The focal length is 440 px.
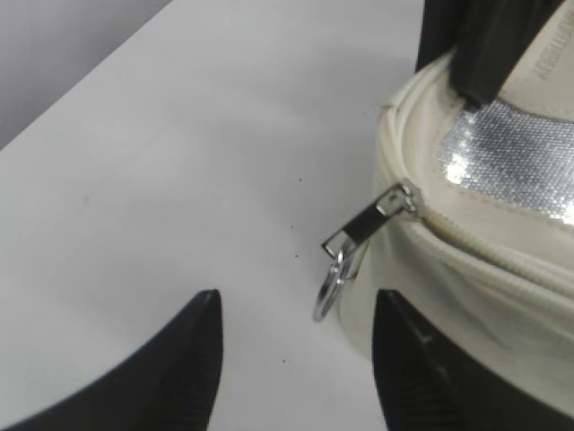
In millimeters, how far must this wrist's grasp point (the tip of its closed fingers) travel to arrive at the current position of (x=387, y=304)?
28

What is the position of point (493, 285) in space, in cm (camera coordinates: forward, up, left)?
(11.3, -2.2, -5.3)

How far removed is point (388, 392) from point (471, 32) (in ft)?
0.350

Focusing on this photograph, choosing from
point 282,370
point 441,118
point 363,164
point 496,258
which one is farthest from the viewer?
point 363,164

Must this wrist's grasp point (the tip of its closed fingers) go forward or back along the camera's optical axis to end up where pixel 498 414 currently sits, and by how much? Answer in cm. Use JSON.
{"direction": "back", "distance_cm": 5.4}

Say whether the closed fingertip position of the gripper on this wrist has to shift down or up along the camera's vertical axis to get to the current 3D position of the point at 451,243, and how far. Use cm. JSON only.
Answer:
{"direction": "up", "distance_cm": 2.4}

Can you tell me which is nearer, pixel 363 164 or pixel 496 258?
pixel 496 258

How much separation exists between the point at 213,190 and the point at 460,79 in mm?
199

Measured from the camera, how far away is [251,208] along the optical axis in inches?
11.59

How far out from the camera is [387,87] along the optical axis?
347 mm

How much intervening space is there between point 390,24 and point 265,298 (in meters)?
0.269

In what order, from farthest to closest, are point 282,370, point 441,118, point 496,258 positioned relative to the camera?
point 282,370
point 441,118
point 496,258

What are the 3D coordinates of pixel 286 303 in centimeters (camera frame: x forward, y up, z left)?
(25.5, -5.9, 0.0)

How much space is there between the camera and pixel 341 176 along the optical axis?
30.3 cm

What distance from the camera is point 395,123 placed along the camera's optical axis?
0.136m

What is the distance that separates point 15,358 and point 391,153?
24.2 centimetres

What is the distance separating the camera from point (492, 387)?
74 millimetres

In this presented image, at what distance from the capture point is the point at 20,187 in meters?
0.319

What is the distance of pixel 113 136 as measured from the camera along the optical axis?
34.0cm

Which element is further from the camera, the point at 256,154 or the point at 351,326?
the point at 256,154

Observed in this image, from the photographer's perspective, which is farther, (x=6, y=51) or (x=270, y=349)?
(x=6, y=51)

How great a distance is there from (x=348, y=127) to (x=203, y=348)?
0.253 meters

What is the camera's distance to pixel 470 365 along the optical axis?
0.081m

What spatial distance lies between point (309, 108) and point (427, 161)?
218 millimetres

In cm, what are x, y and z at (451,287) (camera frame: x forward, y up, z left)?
(12.9, -2.5, -4.8)

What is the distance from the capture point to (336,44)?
0.380m

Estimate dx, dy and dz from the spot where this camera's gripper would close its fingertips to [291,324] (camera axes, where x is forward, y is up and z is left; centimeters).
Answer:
(12.8, -3.4, 0.0)
